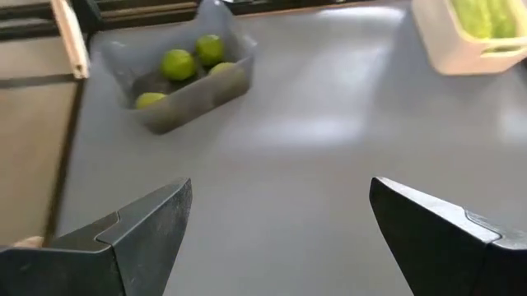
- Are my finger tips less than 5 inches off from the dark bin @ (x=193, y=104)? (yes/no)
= no
